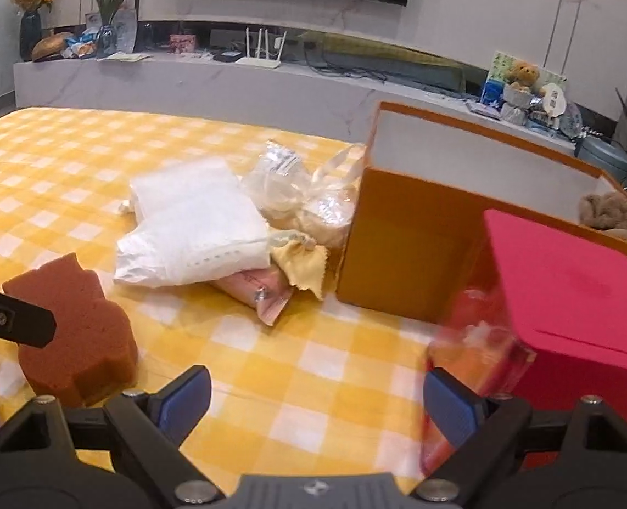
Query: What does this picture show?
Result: A gripper reaches over a table with a yellow and white checked cloth, which holds a reddish-brown sponge-like block, some packets and plastic bags, an orange-brown box and a red box.
Query: Looking at this photo, what's the depth of the red box at (x=578, y=301) in metres? Format: JSON
Result: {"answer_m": 0.18}
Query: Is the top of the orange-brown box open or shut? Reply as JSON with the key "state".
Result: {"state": "open"}
